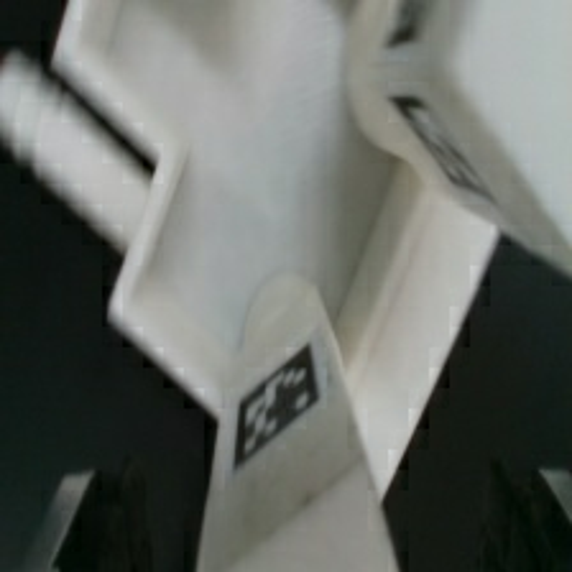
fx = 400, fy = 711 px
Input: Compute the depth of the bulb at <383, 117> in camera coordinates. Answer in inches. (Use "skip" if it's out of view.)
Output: skip
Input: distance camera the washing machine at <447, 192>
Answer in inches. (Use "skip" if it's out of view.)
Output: skip
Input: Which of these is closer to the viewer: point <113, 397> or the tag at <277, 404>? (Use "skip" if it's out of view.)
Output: tag at <277, 404>
